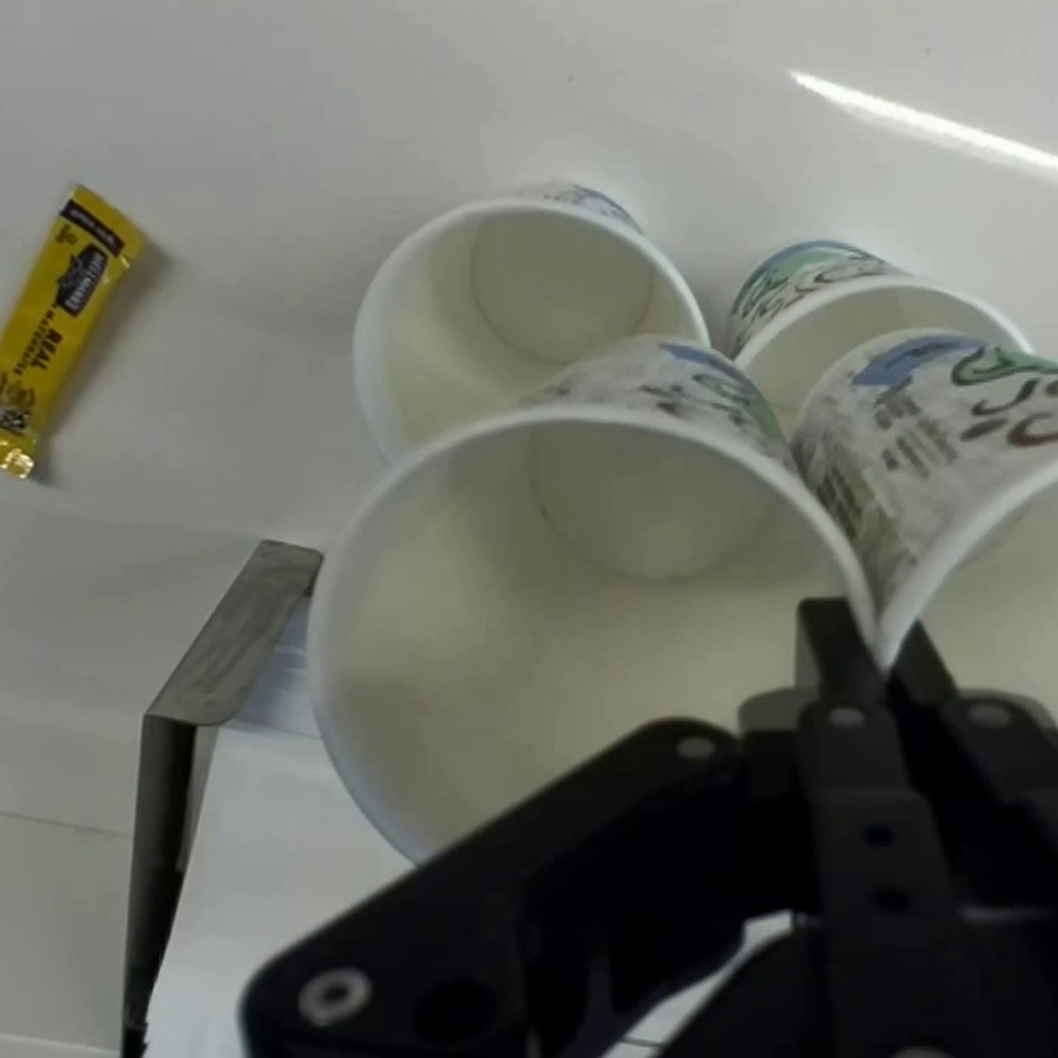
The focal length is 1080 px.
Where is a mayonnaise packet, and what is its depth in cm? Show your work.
Location: (96, 244)
Endpoints: (12, 313), (81, 348)
Span in the image = √((81 − 12)² + (348 − 313)²) = 77 px
True span ≈ 2.5 cm
Depth = focal length × true span ÷ span in the image = 1080 × 2.5 ÷ 77 = 35.1 cm
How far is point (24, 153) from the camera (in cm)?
34.3
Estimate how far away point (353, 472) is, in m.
0.40
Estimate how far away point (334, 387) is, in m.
0.38
